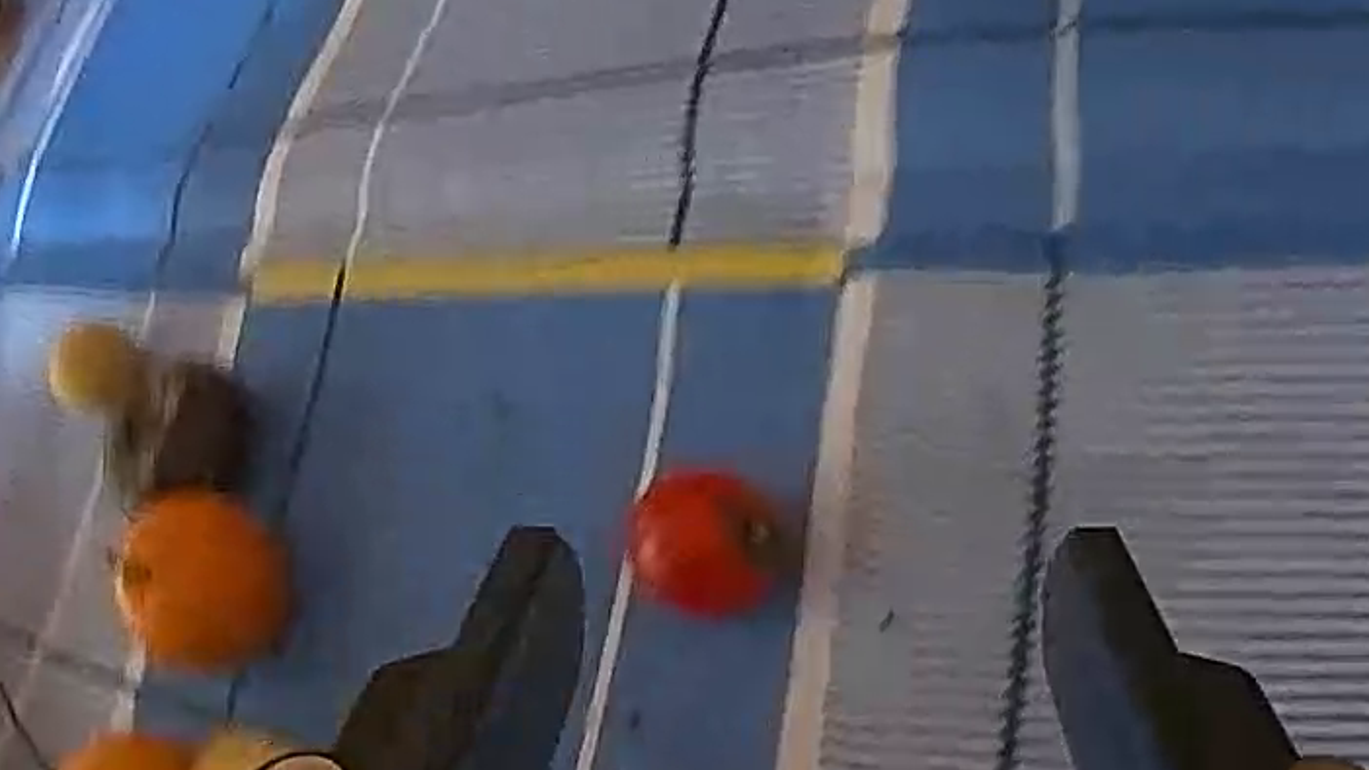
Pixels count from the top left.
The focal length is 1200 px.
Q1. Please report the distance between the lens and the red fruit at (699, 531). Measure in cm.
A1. 18.9 cm

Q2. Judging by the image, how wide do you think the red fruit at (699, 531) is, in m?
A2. 0.026 m

